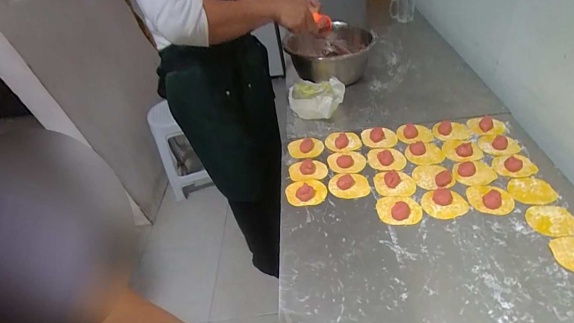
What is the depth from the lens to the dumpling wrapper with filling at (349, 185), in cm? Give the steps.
Edge pixels: (327, 187), (370, 187)
Real span parallel to the image plane ≈ 9.4 cm
Span in pixels = 370 - 327 = 43 px
Focal length ≈ 320 px
Depth = focal length × real span / span in pixels = 320 × 9.4 / 43 = 70.0 cm
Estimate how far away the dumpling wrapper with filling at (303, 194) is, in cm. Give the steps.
Edge pixels: (285, 194), (327, 191)
Real span parallel to the image plane ≈ 9.1 cm
Span in pixels = √((327 - 285)² + (194 - 191)²) = 42 px
Depth = focal length × real span / span in pixels = 320 × 9.1 / 42 = 69.3 cm
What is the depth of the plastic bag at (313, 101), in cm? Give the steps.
Edge pixels: (288, 98), (343, 98)
Real span parallel to the image plane ≈ 15.7 cm
Span in pixels = 343 - 288 = 55 px
Depth = focal length × real span / span in pixels = 320 × 15.7 / 55 = 91.3 cm
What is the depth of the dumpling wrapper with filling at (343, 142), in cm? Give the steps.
Edge pixels: (324, 142), (361, 141)
Real span parallel to the image plane ≈ 9.4 cm
Span in pixels = √((361 - 324)² + (142 - 141)²) = 37 px
Depth = focal length × real span / span in pixels = 320 × 9.4 / 37 = 81.3 cm
